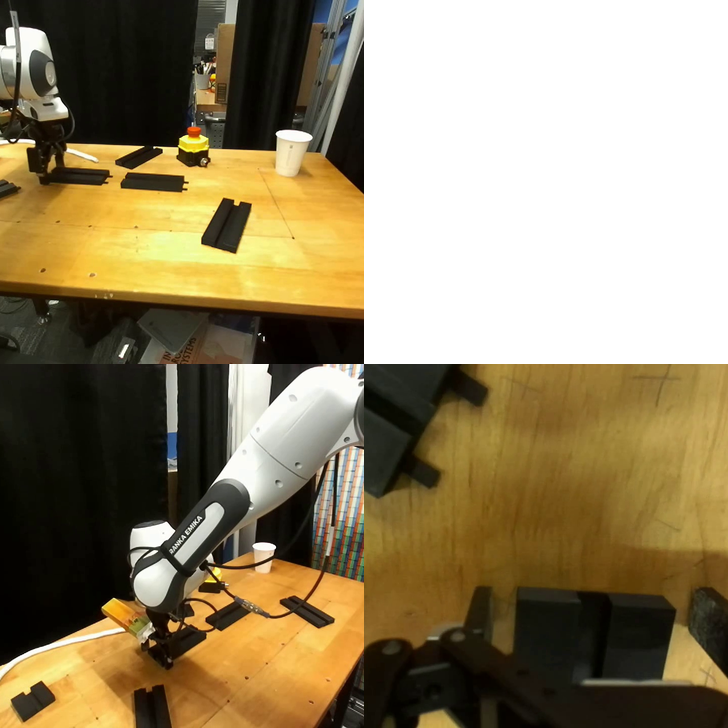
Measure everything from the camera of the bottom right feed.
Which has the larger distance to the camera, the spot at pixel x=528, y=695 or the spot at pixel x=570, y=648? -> the spot at pixel x=570, y=648
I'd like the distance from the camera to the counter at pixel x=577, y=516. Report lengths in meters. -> roughly 0.151 metres
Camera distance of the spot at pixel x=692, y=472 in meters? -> roughly 0.149 metres
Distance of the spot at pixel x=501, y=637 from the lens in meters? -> roughly 0.165 metres
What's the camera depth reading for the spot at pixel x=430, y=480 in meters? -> roughly 0.141 metres
